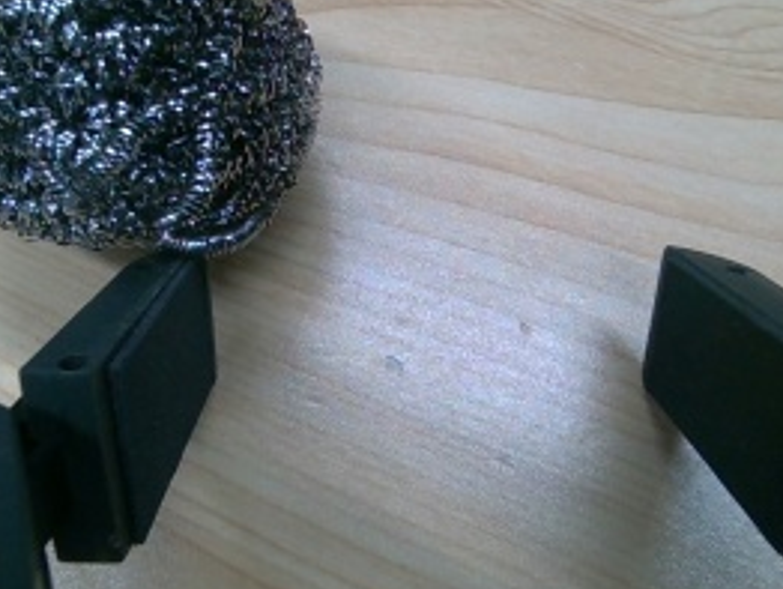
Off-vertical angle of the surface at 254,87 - 30°
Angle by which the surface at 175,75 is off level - 49°
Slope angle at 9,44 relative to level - 52°
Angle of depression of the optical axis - 65°
